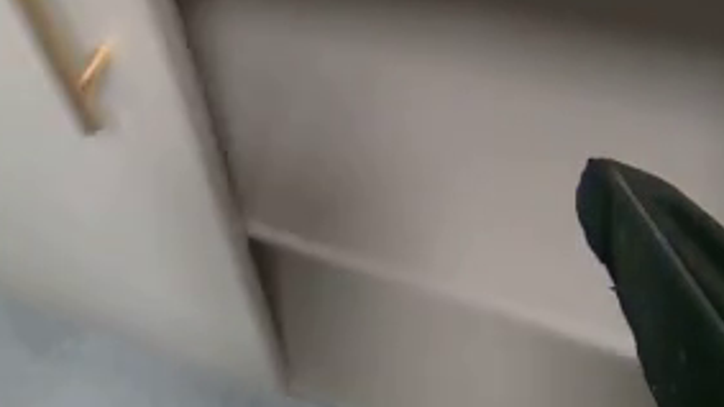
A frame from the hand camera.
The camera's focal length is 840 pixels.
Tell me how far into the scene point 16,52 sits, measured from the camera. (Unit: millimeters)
The depth is 420 millimeters.
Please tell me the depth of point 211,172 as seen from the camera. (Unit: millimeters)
480 millimeters.
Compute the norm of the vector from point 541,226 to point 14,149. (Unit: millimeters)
Best guess: 345 millimeters.
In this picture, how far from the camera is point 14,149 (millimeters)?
I'd say 535 millimeters.
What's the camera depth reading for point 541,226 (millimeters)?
Approximately 549 millimeters.
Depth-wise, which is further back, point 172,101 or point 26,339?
Point 26,339 is the more distant one.
